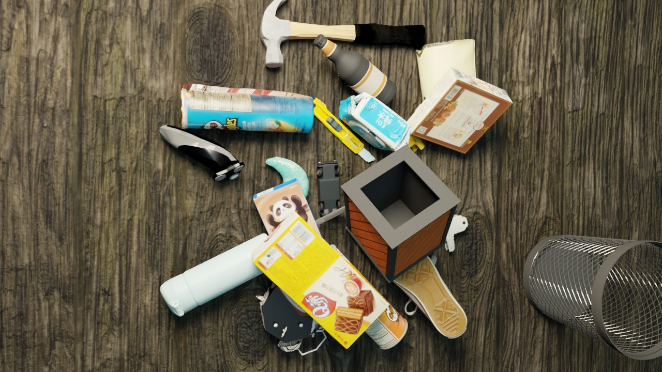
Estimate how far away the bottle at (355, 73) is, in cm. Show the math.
Edge pixels: (315, 37), (391, 100)
True size across the view ≈ 18.5 cm
Apparent size = √((391 − 315)² + (100 − 37)²) = 99 px
Focal length ≈ 470 px
Depth = focal length × true size ÷ apparent size = 470 × 18.5 ÷ 99 = 87.8 cm
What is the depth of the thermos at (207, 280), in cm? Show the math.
Edge pixels: (160, 293), (267, 237)
True size across the view ≈ 21.5 cm
Apparent size = √((267 − 160)² + (293 − 237)²) = 121 px
Depth = focal length × true size ÷ apparent size = 470 × 21.5 ÷ 121 = 83.5 cm
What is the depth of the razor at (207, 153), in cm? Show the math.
Edge pixels: (166, 125), (235, 178)
True size across the view ≈ 15.5 cm
Apparent size = √((235 − 166)² + (178 − 125)²) = 87 px
Depth = focal length × true size ÷ apparent size = 470 × 15.5 ÷ 87 = 83.7 cm
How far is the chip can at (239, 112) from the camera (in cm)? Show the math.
Edge pixels: (181, 106), (313, 111)
True size across the view ≈ 23.7 cm
Apparent size = √((313 − 181)² + (111 − 106)²) = 132 px
Depth = focal length × true size ÷ apparent size = 470 × 23.7 ÷ 132 = 84.4 cm
